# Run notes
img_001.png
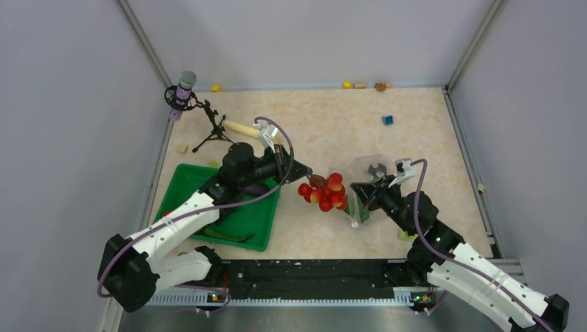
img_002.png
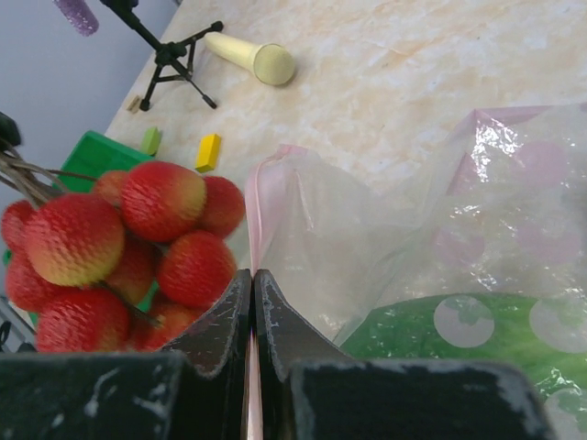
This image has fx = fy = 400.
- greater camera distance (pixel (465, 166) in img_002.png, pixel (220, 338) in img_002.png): Pixel (465, 166) in img_002.png.
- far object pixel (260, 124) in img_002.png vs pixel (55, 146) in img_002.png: Pixel (55, 146) in img_002.png.
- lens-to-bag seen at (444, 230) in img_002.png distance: 11.8 inches.
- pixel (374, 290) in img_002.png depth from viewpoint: 11.4 inches.
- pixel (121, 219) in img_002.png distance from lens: 6.5 inches.
